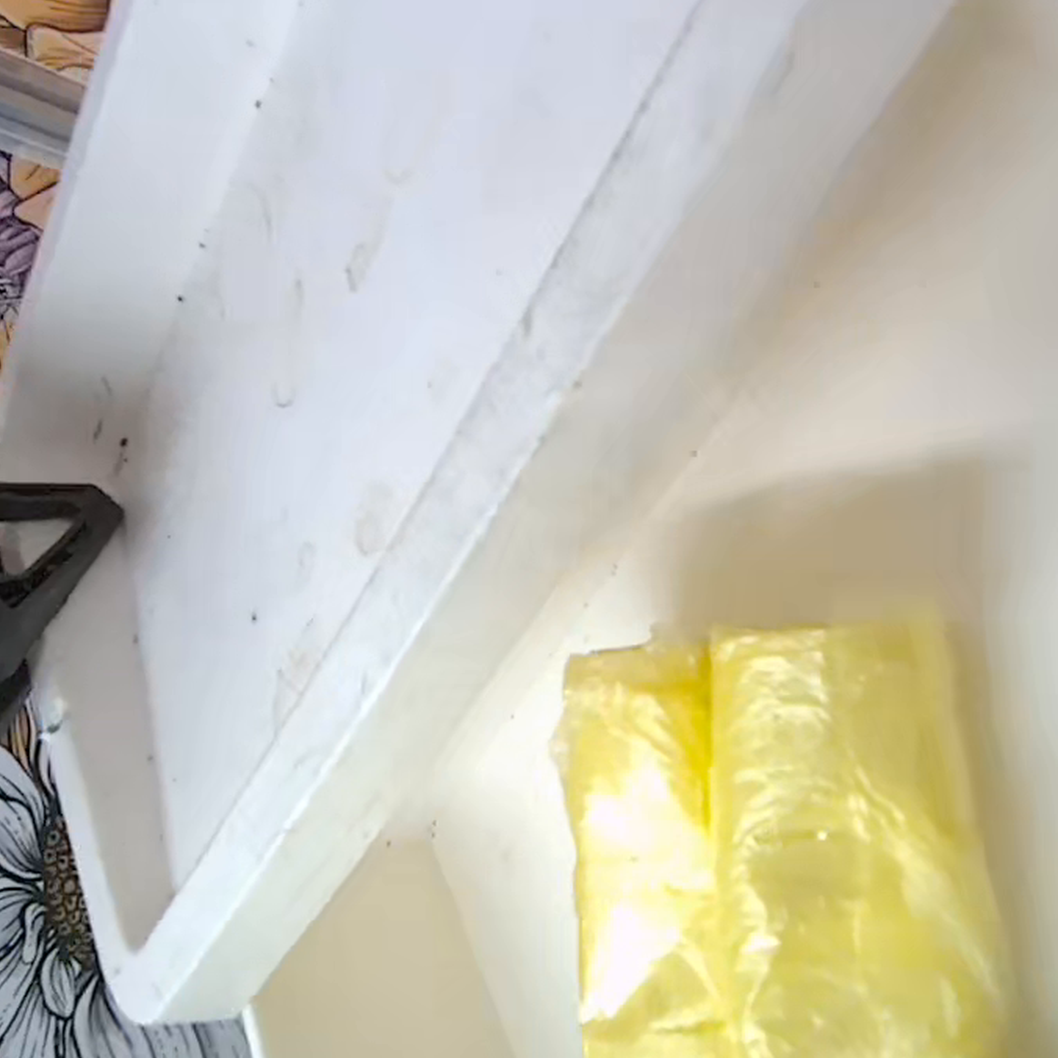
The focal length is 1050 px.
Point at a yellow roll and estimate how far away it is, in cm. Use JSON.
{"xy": [861, 921], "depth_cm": 15.8}
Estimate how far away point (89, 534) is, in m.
0.321
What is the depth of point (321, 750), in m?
0.185
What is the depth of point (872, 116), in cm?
13.0
